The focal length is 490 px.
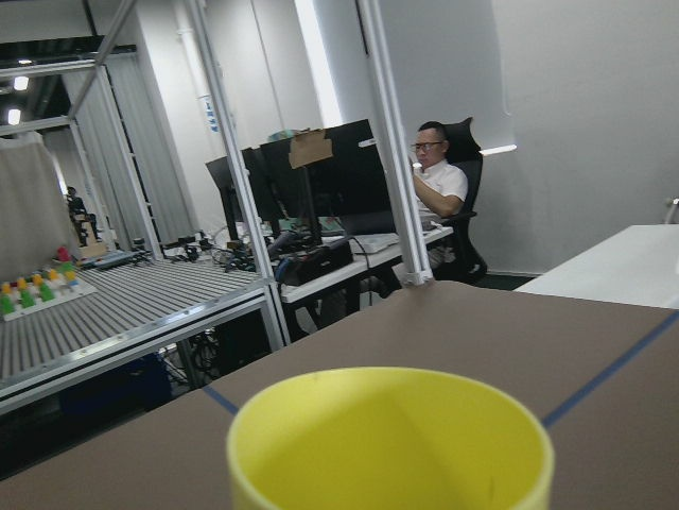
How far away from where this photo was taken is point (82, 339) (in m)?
1.177

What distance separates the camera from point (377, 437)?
0.166 meters

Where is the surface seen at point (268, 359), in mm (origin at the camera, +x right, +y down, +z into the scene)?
(-99, 141, 687)

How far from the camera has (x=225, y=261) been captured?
169.9cm

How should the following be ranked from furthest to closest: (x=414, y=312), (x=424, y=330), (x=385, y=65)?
(x=385, y=65), (x=414, y=312), (x=424, y=330)

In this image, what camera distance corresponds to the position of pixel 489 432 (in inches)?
5.65

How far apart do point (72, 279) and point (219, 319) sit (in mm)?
913

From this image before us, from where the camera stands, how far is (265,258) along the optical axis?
1346 millimetres

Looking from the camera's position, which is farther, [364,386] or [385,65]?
[385,65]

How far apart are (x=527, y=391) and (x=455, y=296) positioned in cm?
30.2

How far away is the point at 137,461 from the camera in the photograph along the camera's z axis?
1.664 feet

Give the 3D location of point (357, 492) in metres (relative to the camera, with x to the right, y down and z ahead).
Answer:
(0.006, 0.078, 0.164)

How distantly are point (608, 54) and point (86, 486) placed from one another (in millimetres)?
2687

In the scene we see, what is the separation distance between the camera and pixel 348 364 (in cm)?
60.4

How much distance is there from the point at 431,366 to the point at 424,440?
39.6 cm

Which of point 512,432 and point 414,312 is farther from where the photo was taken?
point 414,312

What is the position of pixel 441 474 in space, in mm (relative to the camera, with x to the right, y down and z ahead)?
(32, 68, 155)

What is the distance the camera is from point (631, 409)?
38.9 centimetres

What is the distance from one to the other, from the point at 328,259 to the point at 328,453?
4.414ft

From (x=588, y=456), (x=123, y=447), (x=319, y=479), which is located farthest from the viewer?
(x=123, y=447)

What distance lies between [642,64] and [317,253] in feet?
6.109

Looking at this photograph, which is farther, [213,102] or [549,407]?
[213,102]

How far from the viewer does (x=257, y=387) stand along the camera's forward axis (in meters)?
0.600
